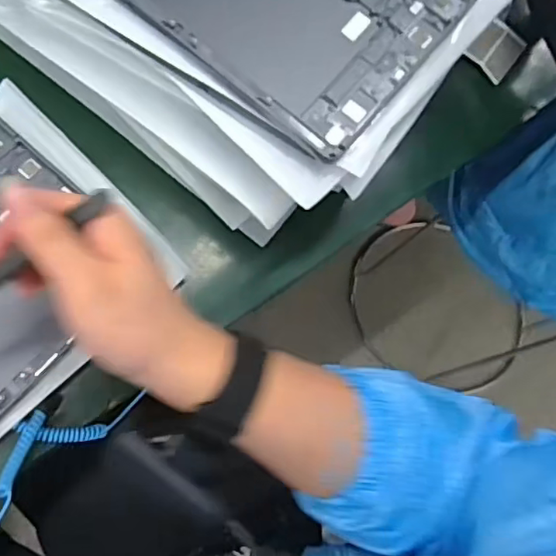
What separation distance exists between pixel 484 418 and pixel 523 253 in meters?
0.454

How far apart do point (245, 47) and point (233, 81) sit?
28mm

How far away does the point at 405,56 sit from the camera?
1.295ft

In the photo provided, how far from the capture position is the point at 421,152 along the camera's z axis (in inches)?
19.84

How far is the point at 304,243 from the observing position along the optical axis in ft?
1.440

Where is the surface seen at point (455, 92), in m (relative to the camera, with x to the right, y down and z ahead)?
(0.145, -0.161, 0.529)

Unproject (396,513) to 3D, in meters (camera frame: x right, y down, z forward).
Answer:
(0.058, 0.125, 0.321)

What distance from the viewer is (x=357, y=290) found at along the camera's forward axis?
1.246 meters

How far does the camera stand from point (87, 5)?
1.159ft

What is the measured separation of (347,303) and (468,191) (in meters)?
0.479

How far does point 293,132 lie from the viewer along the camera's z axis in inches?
14.40

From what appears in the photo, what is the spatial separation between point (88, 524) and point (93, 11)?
1.318ft

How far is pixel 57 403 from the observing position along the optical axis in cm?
35.8

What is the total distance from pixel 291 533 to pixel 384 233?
0.904 metres

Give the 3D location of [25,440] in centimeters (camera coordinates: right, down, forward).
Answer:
(-15.8, 10.0, 33.2)

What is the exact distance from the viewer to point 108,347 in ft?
0.845

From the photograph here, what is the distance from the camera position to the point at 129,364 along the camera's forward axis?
0.263 metres
